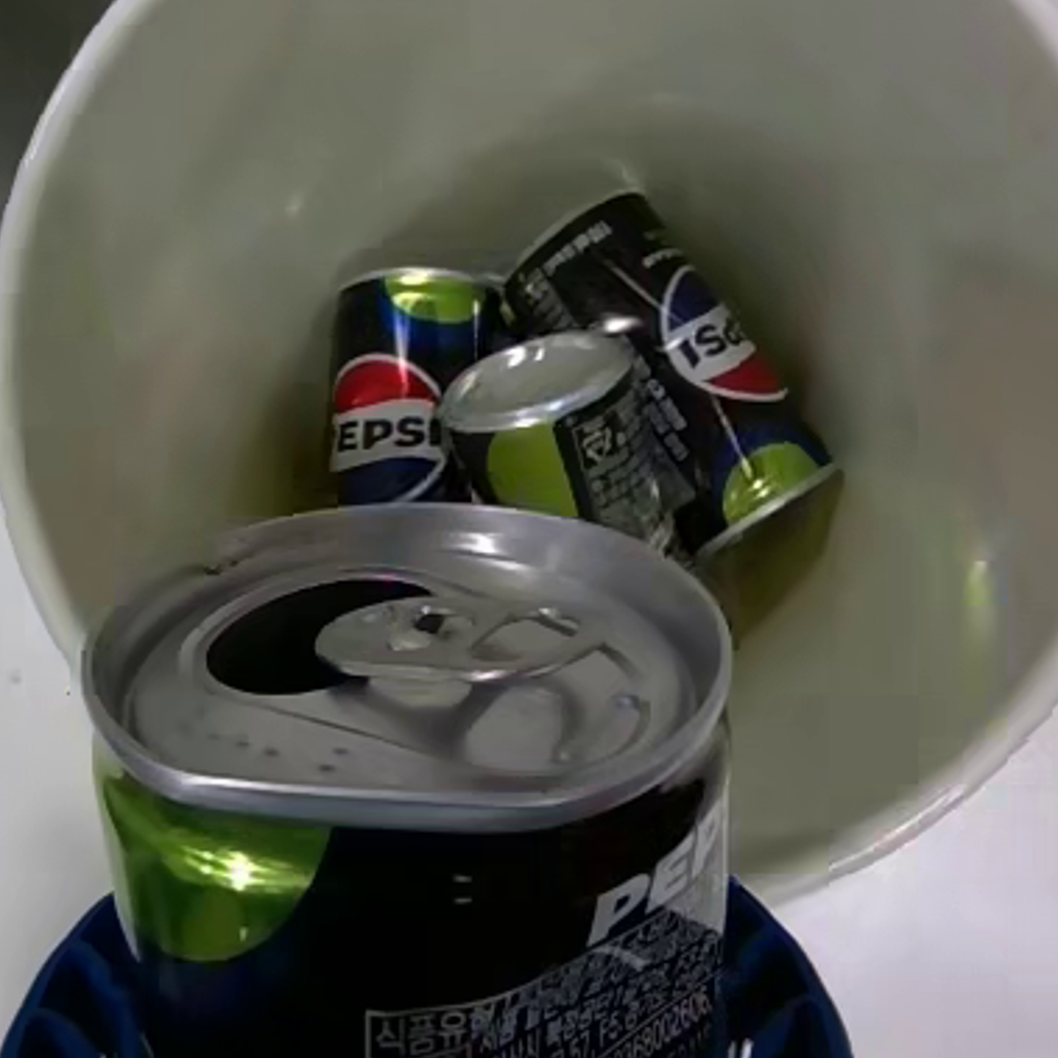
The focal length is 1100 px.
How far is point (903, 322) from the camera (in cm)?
26.4
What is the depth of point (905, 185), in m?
0.240
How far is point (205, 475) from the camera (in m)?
0.283
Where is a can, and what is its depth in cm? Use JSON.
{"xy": [727, 439], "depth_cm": 30.4}
